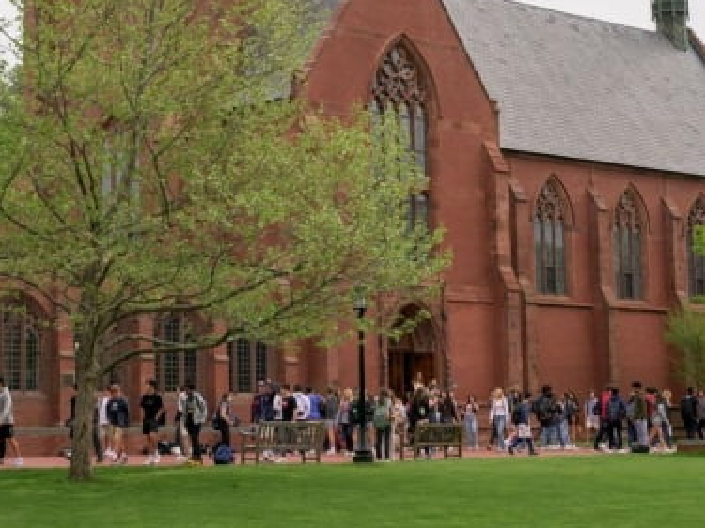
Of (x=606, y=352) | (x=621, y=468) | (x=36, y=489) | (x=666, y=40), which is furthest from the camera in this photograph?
(x=666, y=40)

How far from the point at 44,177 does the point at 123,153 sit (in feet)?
4.43

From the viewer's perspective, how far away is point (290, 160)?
90.5ft

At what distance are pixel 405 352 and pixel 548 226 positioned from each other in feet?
27.0

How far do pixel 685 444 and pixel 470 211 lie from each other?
10.5 metres

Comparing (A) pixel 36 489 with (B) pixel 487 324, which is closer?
(A) pixel 36 489

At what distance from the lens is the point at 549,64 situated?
60849 millimetres

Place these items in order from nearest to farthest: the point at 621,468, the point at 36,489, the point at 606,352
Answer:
the point at 36,489 → the point at 621,468 → the point at 606,352

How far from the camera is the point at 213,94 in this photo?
1081 inches

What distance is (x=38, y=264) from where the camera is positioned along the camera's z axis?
27.1 meters

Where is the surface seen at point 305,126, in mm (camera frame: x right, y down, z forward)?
(-840, -2447, 30478)

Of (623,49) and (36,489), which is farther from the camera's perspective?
(623,49)

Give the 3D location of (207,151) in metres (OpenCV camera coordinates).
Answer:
(-2.33, -1.81, 27.46)

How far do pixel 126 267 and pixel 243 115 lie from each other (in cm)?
321

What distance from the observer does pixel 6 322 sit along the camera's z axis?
4689 centimetres

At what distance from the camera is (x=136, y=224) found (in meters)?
26.5

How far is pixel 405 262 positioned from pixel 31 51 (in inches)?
299

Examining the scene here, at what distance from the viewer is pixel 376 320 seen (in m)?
40.6

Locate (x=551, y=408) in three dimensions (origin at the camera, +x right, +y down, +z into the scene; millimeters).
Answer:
(5435, 3943, 48437)

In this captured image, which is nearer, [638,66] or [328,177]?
[328,177]

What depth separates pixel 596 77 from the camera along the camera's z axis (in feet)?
205

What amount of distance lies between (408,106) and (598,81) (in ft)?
47.8

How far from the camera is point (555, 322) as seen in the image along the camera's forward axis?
182 ft
